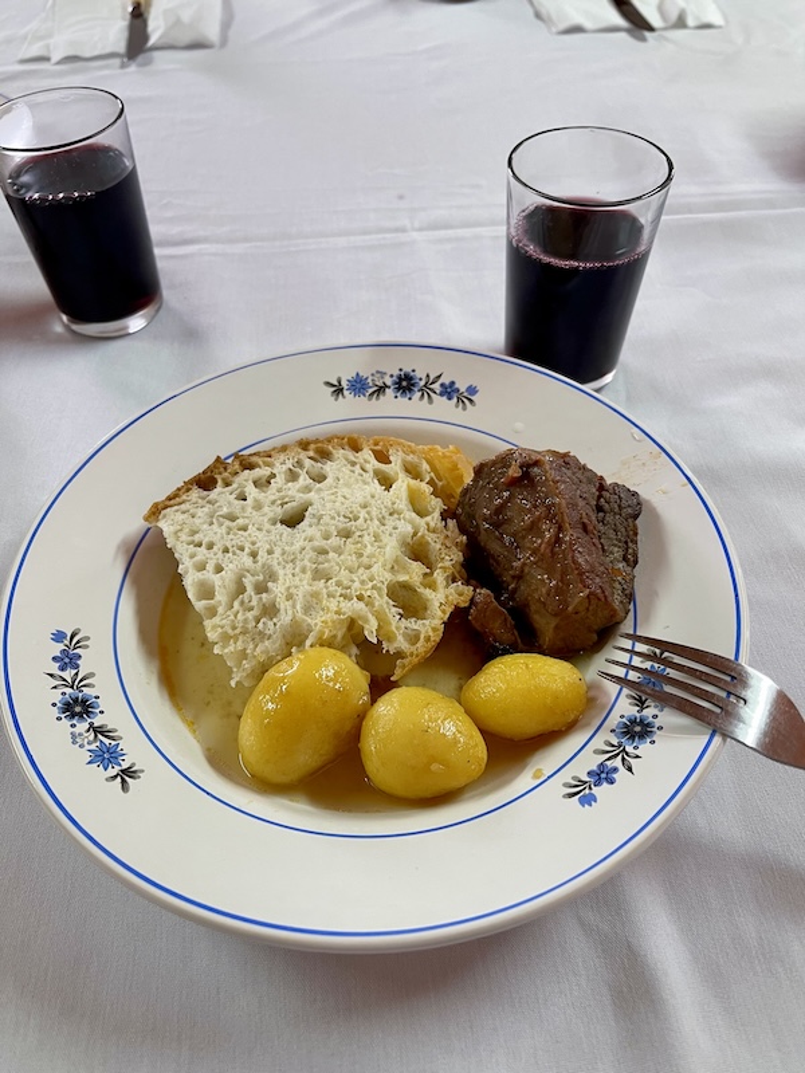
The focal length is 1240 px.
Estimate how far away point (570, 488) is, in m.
0.403
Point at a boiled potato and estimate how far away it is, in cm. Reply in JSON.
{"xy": [302, 715], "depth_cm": 36.4}
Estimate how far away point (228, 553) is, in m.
0.418
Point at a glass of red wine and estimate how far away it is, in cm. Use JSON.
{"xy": [580, 244], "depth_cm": 45.9}
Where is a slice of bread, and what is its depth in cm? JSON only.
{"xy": [322, 549], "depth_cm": 41.7}
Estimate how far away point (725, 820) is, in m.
0.371
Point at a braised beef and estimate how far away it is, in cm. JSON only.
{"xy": [548, 550], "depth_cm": 39.4}
